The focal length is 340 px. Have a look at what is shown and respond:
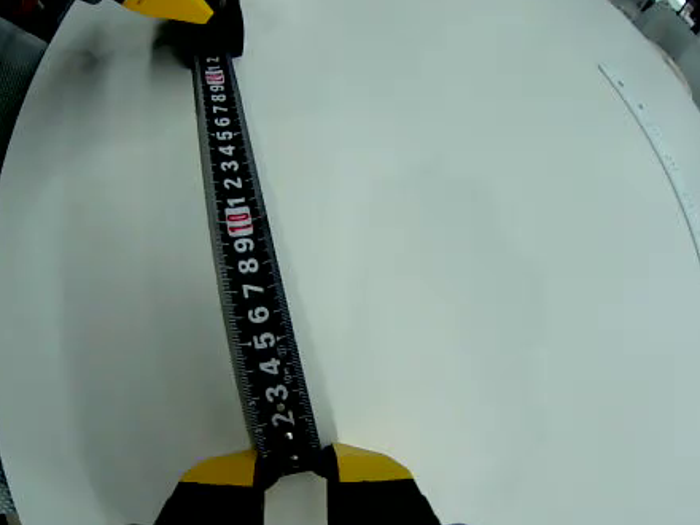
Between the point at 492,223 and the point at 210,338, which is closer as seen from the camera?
the point at 210,338

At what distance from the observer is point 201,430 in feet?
0.379

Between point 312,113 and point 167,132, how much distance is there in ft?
0.265

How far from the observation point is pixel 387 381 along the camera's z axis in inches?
5.21

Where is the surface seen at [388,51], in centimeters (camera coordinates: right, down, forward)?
(3.2, -14.3, 19.6)

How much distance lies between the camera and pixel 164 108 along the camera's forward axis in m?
0.162

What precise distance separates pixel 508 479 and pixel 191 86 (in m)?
0.276

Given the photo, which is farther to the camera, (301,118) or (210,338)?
(301,118)

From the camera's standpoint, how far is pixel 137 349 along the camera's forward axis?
122 millimetres

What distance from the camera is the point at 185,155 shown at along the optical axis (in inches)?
6.04

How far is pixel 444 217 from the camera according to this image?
0.159 metres

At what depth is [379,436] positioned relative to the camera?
0.410ft

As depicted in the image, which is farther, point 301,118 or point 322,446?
point 301,118

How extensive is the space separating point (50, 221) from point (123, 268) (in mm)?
67

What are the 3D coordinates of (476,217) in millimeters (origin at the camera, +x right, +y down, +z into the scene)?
(65, -23, 162)

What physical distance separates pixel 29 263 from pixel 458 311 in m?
0.228

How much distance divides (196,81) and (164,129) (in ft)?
0.116

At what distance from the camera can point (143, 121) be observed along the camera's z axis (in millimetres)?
158

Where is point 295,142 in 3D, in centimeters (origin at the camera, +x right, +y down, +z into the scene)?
(-2.6, -6.1, 16.2)

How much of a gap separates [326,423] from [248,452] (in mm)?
40

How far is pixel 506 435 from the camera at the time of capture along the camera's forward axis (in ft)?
0.429
